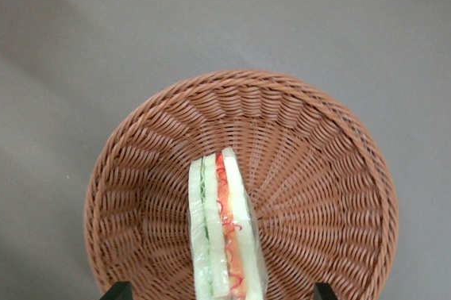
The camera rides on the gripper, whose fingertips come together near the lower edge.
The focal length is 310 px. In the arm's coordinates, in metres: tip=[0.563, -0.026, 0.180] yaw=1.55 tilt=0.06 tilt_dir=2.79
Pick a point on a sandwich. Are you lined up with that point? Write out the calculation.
Sandwich: at (222, 232)
Where the gripper would land: (229, 247)
Offset right in the image ≈ -0.005 m
Offset up in the image ≈ 0.010 m
Image right, in the arm's axes = (cos(yaw), sin(yaw)) = (cos(1.55), sin(1.55)) = (0.021, 1.000)
Image up, in the arm's axes = (-sin(yaw), cos(yaw)) = (-1.000, 0.021)
Move = offset right · image right + offset up · image up = -0.005 · (0.021, 1.000) + 0.010 · (-1.000, 0.021) = (-0.010, -0.005) m
New position = tip + move = (0.563, -0.026) + (-0.010, -0.005) = (0.553, -0.031) m
Length of the move = √((-0.010)² + (-0.005)²) = 0.011 m
Lined up (within 0.02 m)? 0.011 < 0.02, so yes
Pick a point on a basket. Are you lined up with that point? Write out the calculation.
Basket: at (325, 193)
Where the gripper would land: (229, 247)
Offset right in the image ≈ 0.098 m
Offset up in the image ≈ 0.030 m
Image right, in the arm's axes = (cos(yaw), sin(yaw)) = (cos(1.55), sin(1.55)) = (0.021, 1.000)
Image up, in the arm's axes = (-sin(yaw), cos(yaw)) = (-1.000, 0.021)
Move = offset right · image right + offset up · image up = 0.098 · (0.021, 1.000) + 0.030 · (-1.000, 0.021) = (-0.028, 0.099) m
New position = tip + move = (0.563, -0.026) + (-0.028, 0.099) = (0.535, 0.073) m
Length of the move = √((-0.028)² + 0.099²) = 0.103 m
Lined up (within 0.02 m)? 0.103 ≥ 0.02, so no
